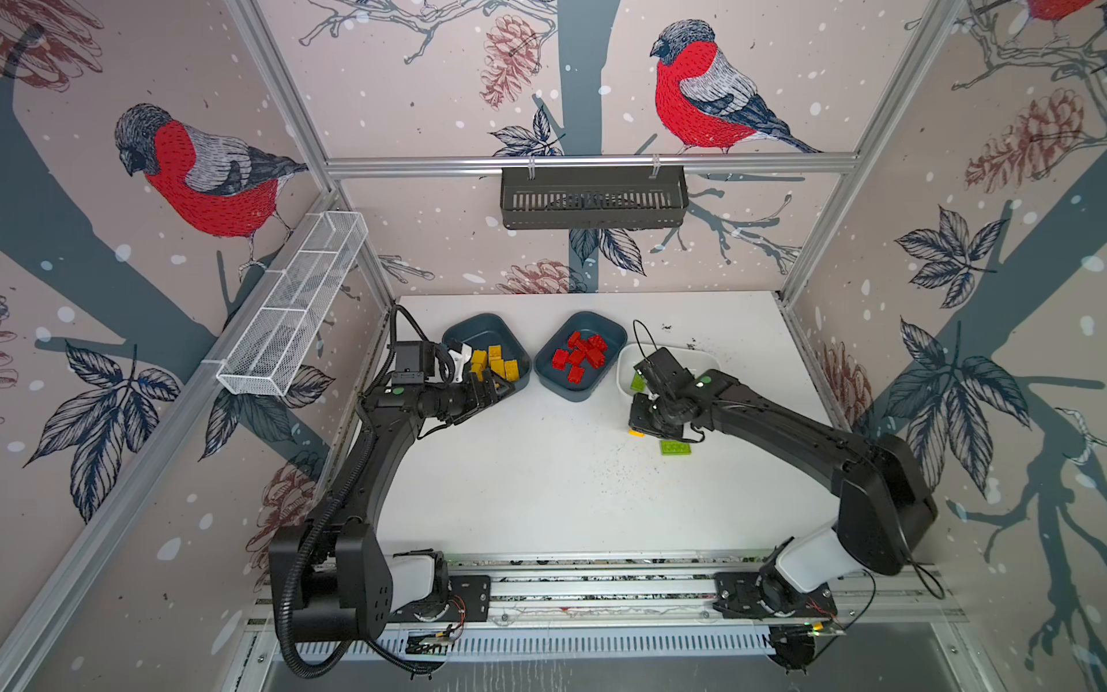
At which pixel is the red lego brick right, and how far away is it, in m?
(595, 355), 1.078 m
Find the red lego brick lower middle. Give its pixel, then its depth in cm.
(595, 341), 111.2 cm
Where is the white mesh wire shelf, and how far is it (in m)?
(293, 300), 0.810 m
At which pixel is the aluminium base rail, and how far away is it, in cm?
(662, 600), 75.4 cm
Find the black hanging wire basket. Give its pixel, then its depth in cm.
(531, 198), 97.4 cm
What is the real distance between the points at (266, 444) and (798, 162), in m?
1.26
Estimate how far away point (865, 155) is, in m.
0.94
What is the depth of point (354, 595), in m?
0.40
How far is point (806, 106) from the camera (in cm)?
89.7
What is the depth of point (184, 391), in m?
0.61
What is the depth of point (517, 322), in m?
1.16
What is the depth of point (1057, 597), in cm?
58.8
